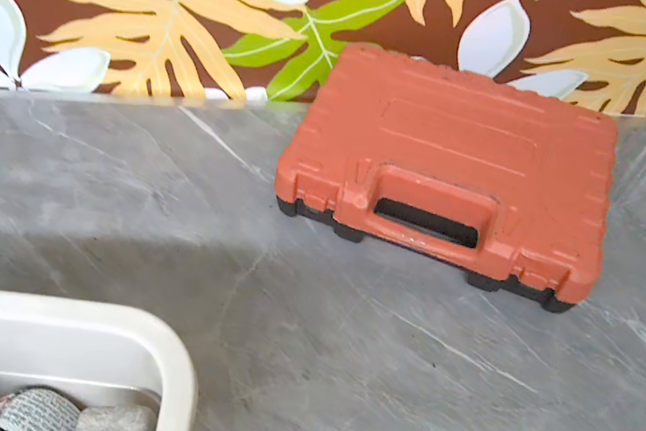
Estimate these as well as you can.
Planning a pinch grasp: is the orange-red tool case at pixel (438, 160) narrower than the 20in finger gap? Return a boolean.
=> true
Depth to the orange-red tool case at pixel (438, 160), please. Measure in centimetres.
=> Roughly 46.1cm.
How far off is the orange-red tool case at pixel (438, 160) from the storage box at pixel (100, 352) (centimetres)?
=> 32.0cm
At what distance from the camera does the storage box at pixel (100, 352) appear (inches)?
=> 10.6in from the camera.
